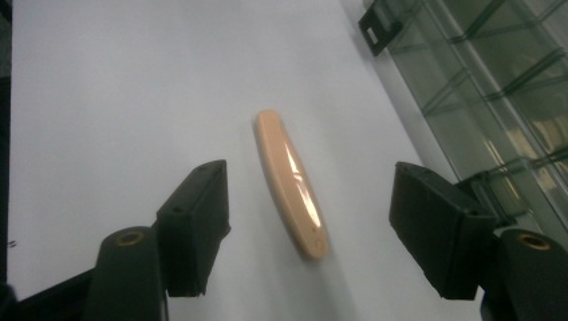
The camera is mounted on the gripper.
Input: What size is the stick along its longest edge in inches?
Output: 3 inches.
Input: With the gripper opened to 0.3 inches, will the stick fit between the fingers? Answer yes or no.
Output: No.
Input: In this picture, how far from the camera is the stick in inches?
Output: 6 inches.
